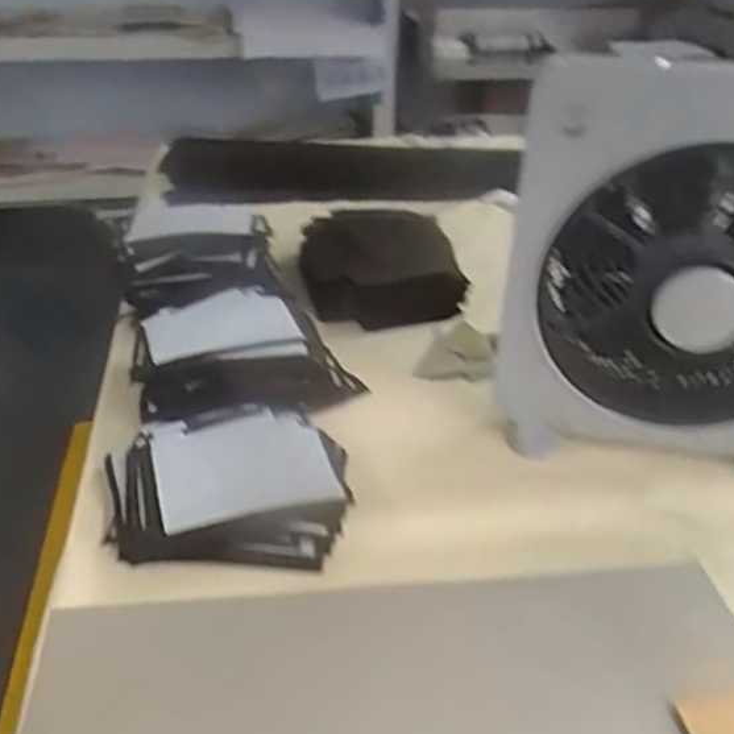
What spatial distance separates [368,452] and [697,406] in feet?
1.044

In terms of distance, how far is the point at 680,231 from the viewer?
0.693 metres

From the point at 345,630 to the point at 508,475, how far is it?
232 mm

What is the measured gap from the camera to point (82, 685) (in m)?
0.578

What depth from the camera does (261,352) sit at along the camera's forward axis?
2.724 feet

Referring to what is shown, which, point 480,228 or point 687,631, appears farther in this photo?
point 480,228

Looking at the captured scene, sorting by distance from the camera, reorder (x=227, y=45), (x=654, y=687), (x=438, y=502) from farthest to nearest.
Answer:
(x=227, y=45), (x=438, y=502), (x=654, y=687)

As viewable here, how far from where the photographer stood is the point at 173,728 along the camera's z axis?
0.571 m

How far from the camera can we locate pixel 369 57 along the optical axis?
2.717 meters

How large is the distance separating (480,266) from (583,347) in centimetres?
63.2

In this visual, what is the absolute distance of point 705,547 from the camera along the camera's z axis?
2.324 ft

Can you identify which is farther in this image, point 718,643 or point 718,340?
point 718,340

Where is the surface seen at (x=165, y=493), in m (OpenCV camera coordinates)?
(-0.176, 0.111, 0.695)

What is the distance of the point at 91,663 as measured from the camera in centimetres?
59.4

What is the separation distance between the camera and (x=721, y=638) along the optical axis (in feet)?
1.955

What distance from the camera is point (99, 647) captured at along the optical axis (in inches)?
23.83

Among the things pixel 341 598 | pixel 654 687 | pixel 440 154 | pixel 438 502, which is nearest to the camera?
pixel 654 687

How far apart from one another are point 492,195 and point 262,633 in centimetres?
91.8

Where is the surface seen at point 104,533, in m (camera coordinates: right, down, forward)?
(-0.225, 0.142, 0.680)

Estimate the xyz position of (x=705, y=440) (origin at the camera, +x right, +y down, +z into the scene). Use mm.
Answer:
(317, 69, 761)

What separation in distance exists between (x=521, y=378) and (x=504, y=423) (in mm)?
62

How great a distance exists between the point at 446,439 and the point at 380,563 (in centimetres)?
17.5

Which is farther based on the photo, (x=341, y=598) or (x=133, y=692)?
(x=341, y=598)
